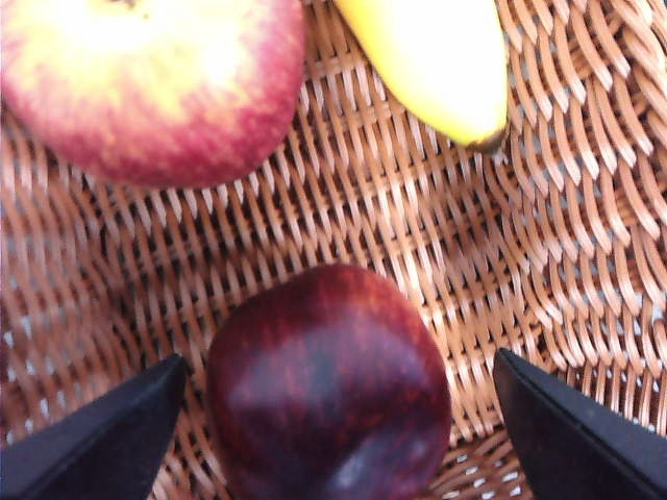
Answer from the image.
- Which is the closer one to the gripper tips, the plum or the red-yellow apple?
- Between the plum and the red-yellow apple, the end effector is closest to the plum.
